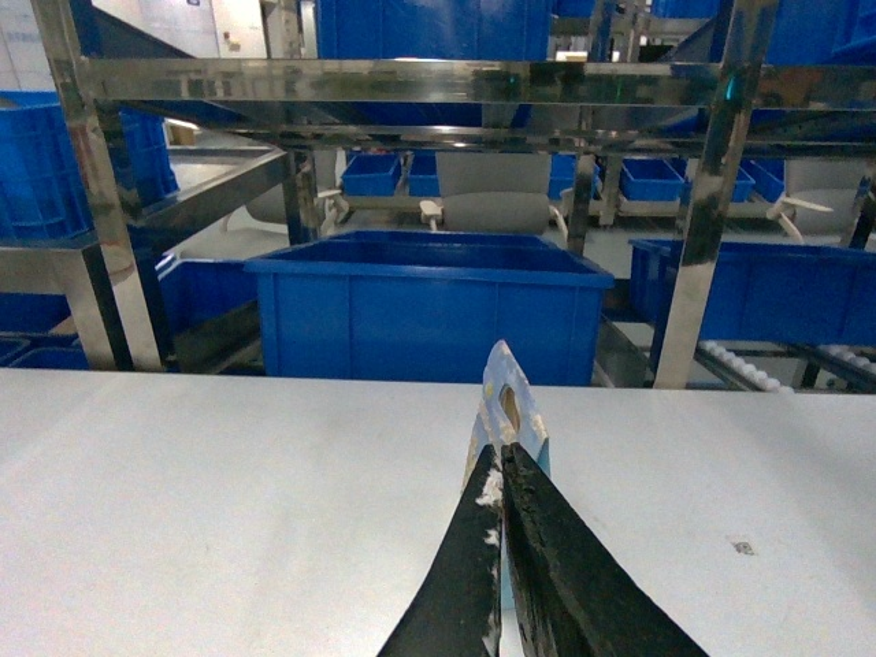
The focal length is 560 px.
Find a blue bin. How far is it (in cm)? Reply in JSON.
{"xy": [370, 329], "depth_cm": 72.5}
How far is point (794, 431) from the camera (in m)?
0.595
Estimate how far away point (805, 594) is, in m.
0.414
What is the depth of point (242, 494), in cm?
50.0
